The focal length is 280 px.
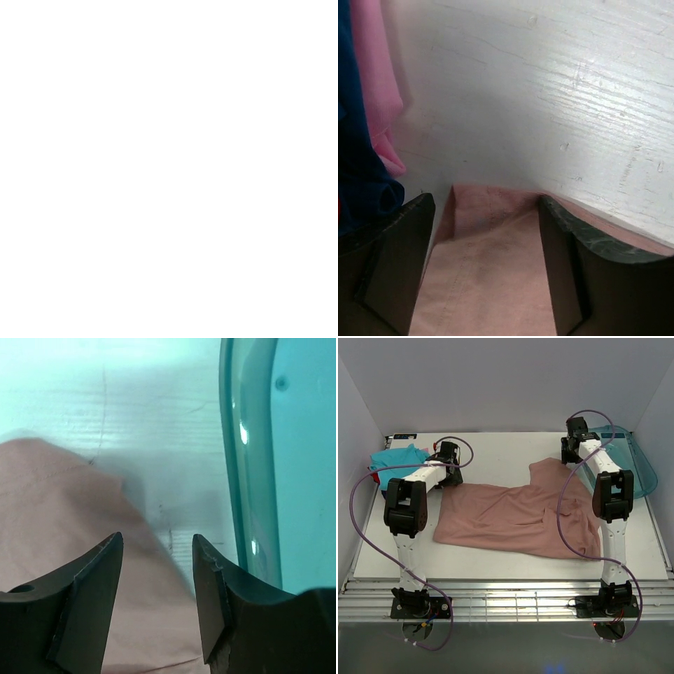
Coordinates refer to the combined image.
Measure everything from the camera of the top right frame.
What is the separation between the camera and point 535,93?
136 mm

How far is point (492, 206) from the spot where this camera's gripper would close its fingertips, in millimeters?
8

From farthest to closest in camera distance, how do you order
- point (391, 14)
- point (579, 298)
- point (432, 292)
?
1. point (432, 292)
2. point (391, 14)
3. point (579, 298)

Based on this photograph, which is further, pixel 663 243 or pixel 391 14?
pixel 663 243

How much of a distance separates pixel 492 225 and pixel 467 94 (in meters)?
0.074

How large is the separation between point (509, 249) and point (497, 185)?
0.041 m

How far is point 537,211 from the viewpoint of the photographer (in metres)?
0.155

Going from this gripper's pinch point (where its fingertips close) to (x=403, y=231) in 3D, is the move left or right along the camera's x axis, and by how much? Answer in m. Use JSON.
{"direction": "left", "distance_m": 0.028}

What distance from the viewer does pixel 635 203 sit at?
0.152 meters

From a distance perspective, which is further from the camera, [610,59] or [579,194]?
[579,194]

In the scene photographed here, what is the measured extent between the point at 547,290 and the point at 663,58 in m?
0.142

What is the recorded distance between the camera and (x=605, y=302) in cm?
6.3

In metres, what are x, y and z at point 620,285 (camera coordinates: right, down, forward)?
(0.023, 0.023, 0.055)

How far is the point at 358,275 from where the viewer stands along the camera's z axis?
7.1cm

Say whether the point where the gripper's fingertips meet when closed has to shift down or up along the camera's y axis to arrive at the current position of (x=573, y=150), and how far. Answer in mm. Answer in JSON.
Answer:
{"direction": "up", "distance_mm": 27}

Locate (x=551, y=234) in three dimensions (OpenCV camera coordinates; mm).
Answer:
(19, 29, 119)

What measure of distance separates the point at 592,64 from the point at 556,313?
4.38 inches

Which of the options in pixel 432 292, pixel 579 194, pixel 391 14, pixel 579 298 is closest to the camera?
pixel 579 298

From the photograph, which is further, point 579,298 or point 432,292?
point 432,292

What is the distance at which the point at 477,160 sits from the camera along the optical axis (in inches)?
5.81

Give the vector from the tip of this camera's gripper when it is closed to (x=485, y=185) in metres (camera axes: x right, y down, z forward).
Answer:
(0.001, -0.009, 0.003)

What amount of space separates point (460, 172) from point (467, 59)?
0.191ft

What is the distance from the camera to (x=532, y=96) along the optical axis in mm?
137

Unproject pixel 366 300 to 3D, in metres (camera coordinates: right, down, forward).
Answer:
(-0.039, 0.037, 0.074)

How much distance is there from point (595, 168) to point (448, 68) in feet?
0.299

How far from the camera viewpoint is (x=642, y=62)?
0.131 meters

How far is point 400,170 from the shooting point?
13.4 centimetres
